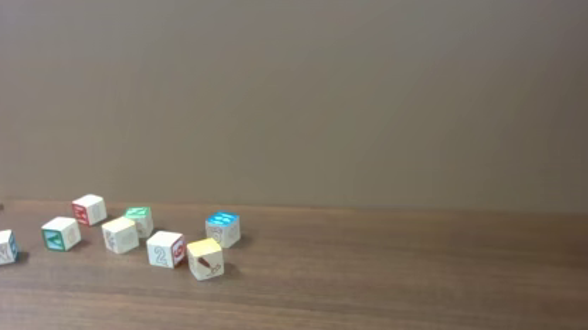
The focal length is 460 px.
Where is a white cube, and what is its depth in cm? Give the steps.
Position in the image: (166, 245)
Opposite edges: (165, 231), (165, 266)
Apparent size = 266 - 231 = 35 px
True size ≈ 3.9 cm
Depth = focal length × true size / apparent size = 460 × 3.9 / 35 = 51.3 cm
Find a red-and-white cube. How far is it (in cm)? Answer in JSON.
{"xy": [89, 211], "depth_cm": 60.6}
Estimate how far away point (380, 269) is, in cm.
47.9
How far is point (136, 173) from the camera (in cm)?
66.2
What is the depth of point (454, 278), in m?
0.459
